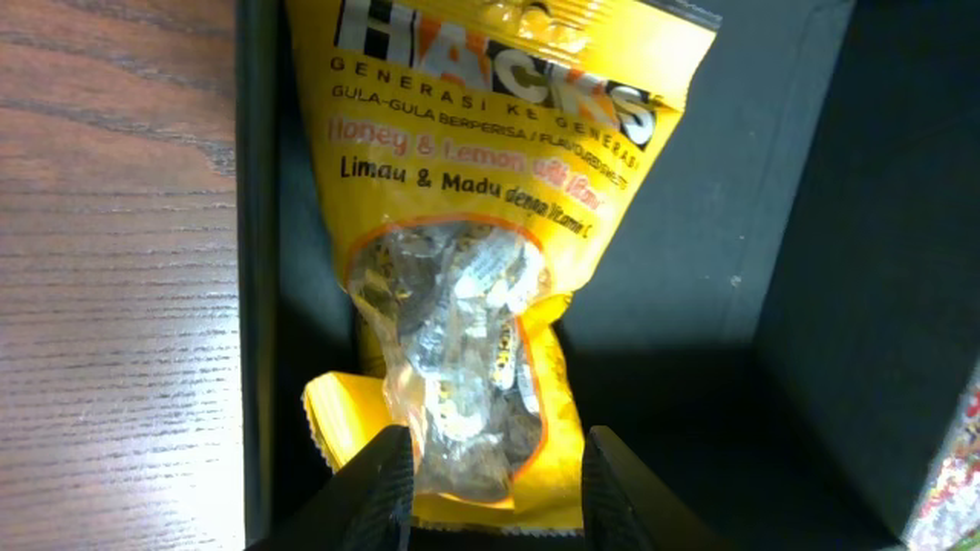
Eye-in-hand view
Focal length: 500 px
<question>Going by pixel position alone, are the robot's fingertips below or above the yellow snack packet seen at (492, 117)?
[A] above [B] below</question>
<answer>B</answer>
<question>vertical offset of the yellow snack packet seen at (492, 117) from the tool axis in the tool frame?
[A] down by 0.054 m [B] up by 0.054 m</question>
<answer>B</answer>
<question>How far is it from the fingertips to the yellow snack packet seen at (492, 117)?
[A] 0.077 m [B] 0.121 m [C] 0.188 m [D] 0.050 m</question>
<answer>A</answer>
